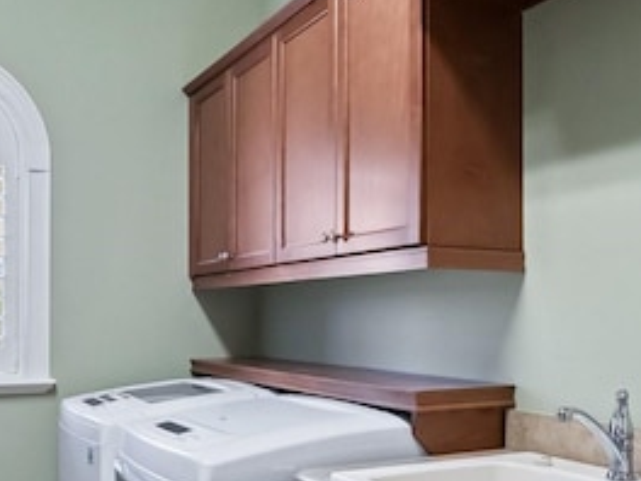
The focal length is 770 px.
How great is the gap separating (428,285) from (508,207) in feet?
1.56

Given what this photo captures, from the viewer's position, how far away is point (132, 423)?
211 centimetres

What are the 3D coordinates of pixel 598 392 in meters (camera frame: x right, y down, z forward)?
(0.63, 0.35, 1.75)

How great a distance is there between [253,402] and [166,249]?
1.10 meters

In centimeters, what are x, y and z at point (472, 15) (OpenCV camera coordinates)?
(37, -55, 196)

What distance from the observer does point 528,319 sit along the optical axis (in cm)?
197

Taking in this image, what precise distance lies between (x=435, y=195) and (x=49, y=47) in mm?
1871

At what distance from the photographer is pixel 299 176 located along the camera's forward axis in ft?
7.86

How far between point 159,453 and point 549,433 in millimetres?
940

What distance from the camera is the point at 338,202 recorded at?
2182 millimetres

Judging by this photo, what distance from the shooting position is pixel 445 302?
7.53ft

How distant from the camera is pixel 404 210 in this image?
1903 mm

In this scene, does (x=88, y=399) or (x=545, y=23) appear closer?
(x=545, y=23)

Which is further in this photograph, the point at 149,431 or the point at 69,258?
the point at 69,258

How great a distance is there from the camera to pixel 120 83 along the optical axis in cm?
315

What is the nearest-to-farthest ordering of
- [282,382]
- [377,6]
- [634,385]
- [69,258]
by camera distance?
[634,385], [377,6], [282,382], [69,258]

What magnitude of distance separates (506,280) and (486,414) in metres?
0.35

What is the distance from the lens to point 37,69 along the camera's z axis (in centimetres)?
299

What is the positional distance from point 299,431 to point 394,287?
0.84 metres

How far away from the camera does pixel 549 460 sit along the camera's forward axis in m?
1.79

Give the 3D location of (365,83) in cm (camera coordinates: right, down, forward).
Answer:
(12, -41, 208)

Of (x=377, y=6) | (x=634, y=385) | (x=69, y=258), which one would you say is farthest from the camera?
(x=69, y=258)

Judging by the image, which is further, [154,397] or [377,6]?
[154,397]
